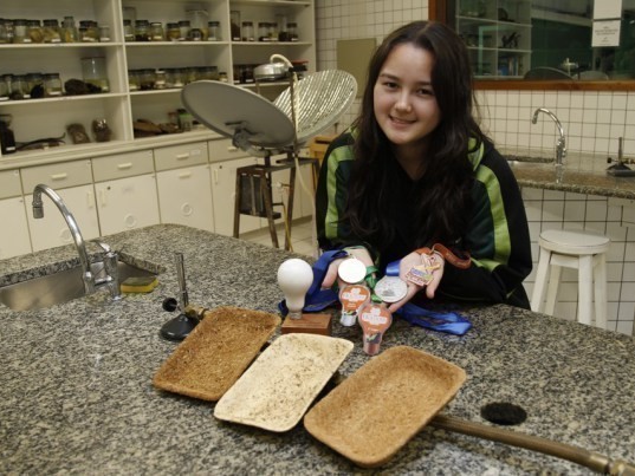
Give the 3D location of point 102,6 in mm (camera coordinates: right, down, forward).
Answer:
(-1447, -1557, 4060)

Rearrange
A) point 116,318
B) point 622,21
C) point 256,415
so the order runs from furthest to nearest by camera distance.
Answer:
point 622,21
point 116,318
point 256,415

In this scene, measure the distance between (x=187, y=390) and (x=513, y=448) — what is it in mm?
533

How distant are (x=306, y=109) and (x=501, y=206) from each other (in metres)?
1.19

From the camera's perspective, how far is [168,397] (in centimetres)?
106

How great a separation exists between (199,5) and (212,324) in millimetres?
4043

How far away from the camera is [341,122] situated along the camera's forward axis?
5222 millimetres

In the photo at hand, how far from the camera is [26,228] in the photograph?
3.62m

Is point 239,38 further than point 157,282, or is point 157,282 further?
point 239,38

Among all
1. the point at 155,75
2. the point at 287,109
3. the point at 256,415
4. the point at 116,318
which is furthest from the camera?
the point at 155,75

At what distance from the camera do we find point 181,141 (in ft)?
14.1

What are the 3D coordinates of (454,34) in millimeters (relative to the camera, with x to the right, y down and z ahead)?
(307, -455, 1362)

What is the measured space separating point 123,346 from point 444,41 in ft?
3.08

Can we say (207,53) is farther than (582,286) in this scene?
Yes

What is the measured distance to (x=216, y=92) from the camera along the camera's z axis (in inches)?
80.2

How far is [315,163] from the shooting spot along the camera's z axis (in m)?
3.16

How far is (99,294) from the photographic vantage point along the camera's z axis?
156 cm

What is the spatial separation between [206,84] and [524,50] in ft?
9.19

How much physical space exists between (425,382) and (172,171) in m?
3.57

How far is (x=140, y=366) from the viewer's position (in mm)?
1169

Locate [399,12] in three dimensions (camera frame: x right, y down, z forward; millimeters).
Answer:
(616, -1708, 4598)

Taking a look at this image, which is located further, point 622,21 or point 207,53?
point 207,53

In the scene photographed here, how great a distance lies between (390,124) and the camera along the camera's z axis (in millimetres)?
1366
